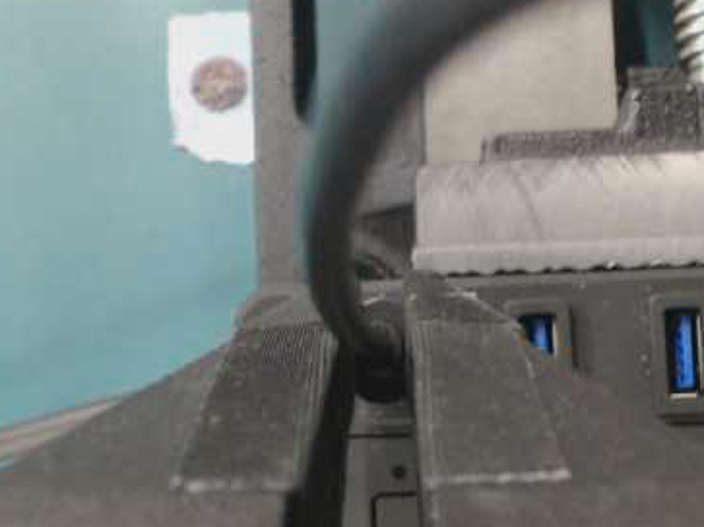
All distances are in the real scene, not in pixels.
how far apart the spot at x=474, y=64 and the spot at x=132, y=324 8.4 centimeters
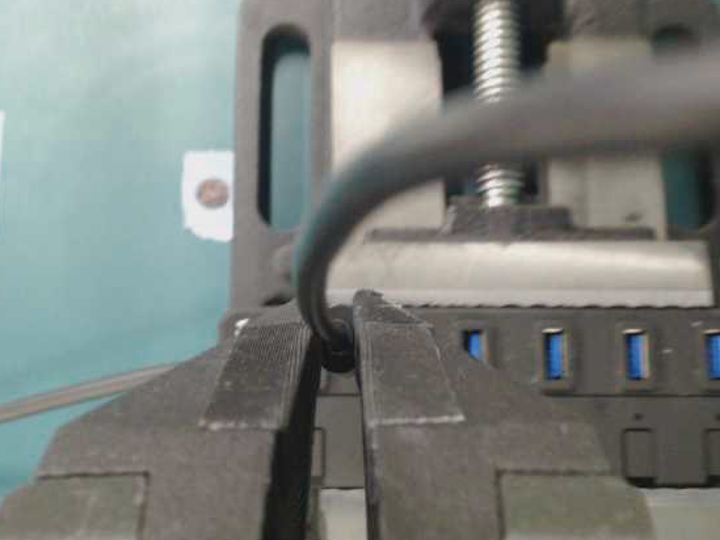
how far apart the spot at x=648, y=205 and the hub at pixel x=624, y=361 5.9 centimeters
